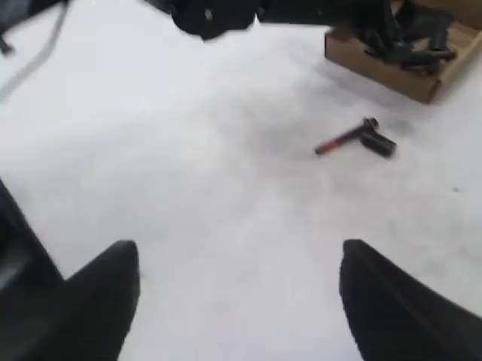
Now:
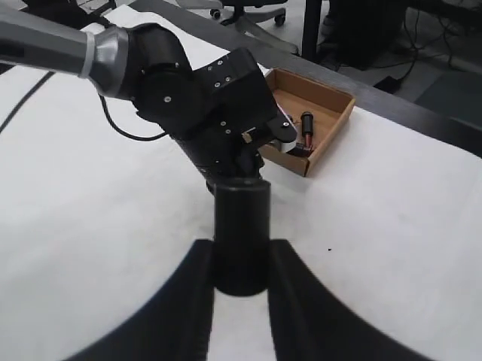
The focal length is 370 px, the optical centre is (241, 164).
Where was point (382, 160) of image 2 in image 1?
out of view
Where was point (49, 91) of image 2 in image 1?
out of view
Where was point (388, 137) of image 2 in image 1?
out of view
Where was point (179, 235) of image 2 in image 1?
[263, 157]
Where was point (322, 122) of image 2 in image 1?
[450, 39]
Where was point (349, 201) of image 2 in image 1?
out of view
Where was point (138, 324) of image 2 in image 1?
on the gripper
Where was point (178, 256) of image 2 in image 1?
[261, 180]
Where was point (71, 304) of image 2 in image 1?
[140, 218]
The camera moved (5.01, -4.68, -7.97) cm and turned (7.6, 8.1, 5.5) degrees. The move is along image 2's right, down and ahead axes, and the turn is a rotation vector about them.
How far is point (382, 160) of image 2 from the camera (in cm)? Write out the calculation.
In image 1: out of view, so can't triangulate
Depth ≈ 56.0 cm
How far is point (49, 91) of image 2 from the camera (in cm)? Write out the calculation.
In image 1: out of view, so can't triangulate
Depth ≈ 69.5 cm
